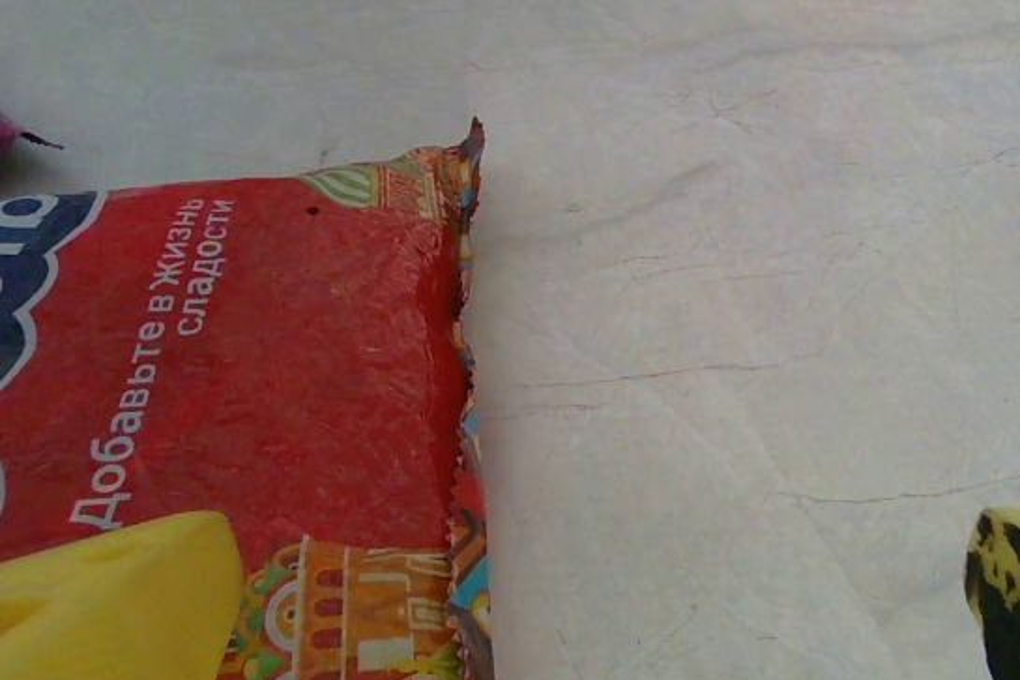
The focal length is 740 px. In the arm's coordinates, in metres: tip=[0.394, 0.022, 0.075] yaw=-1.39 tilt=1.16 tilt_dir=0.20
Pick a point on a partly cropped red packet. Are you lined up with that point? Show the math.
Partly cropped red packet: at (244, 349)
Spot straight below the gripper: (622, 662)
Gap right in the image ≈ -0.068 m
Gap up in the image ≈ 0.045 m
Image right, in the arm's axes = (cos(yaw), sin(yaw)) = (cos(-1.39), sin(-1.39)) = (0.180, -0.984)
Image up, in the arm's axes = (-sin(yaw), cos(yaw)) = (0.984, 0.180)
Move = gap right × image right + gap up × image up = -0.068 × (0.180, -0.984) + 0.045 × (0.984, 0.180) = (0.032, 0.075) m
New position = tip + move = (0.394, 0.022) + (0.032, 0.075) = (0.426, 0.097) m
Length of the move = √(0.032² + 0.075²) = 0.082 m
Lined up (within 0.02 m)? 0.082 ≥ 0.02, so no
